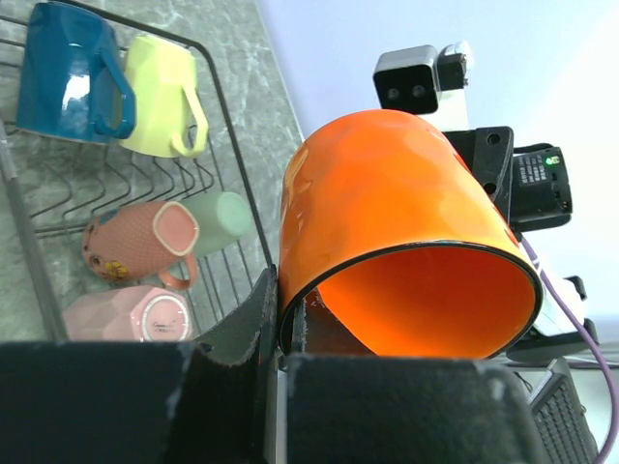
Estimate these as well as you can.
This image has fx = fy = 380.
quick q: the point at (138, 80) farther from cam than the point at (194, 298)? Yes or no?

No.

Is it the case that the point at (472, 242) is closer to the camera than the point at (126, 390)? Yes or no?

No.

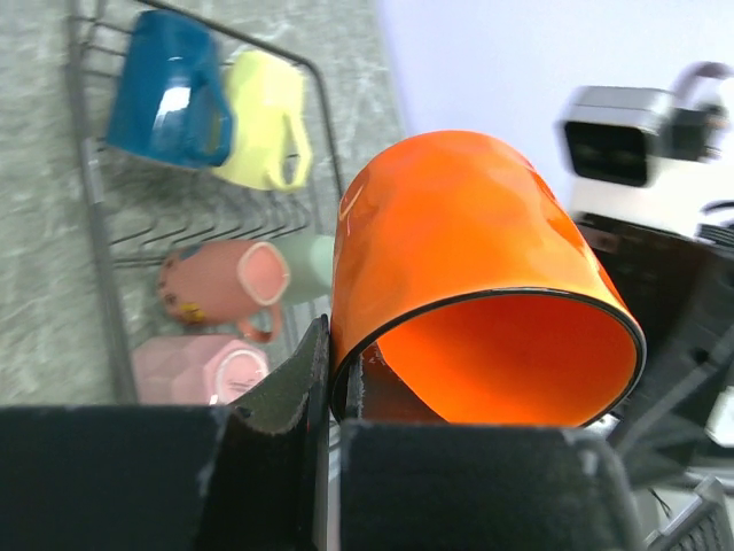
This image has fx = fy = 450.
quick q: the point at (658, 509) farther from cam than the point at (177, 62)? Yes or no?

Yes.

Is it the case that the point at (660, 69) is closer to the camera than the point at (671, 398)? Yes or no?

No.

